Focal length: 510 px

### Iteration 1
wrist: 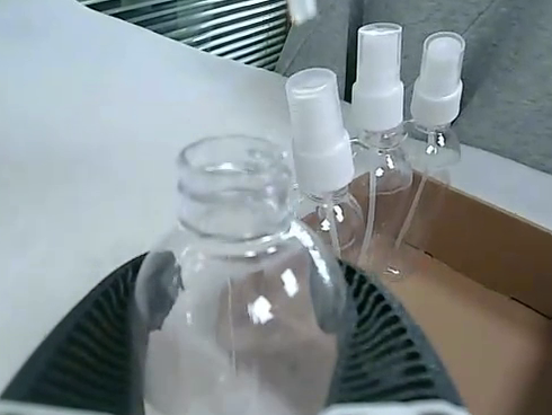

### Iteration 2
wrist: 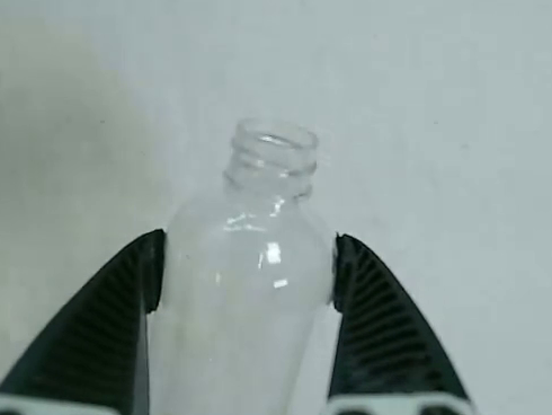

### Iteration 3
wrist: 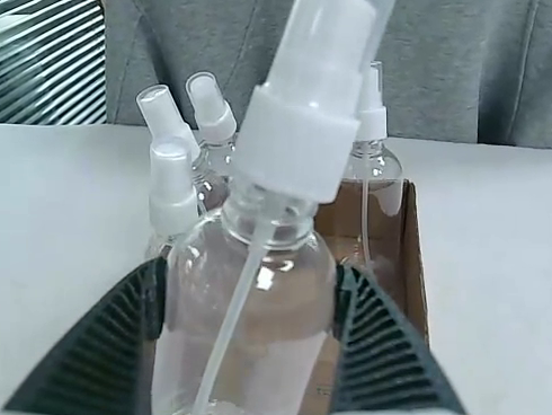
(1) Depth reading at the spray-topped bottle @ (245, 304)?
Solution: About 11.8 cm
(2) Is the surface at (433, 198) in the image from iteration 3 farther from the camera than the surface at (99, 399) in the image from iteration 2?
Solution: Yep
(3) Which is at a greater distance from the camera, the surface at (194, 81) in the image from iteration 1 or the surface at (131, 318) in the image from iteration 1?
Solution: The surface at (194, 81) in the image from iteration 1
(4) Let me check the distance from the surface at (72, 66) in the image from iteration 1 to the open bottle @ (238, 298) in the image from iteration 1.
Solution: About 51.5 cm
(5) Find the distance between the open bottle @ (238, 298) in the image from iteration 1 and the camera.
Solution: About 10.1 cm
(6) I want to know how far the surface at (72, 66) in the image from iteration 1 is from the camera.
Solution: About 53.9 cm
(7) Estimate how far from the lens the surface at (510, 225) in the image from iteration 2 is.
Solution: About 25.7 cm
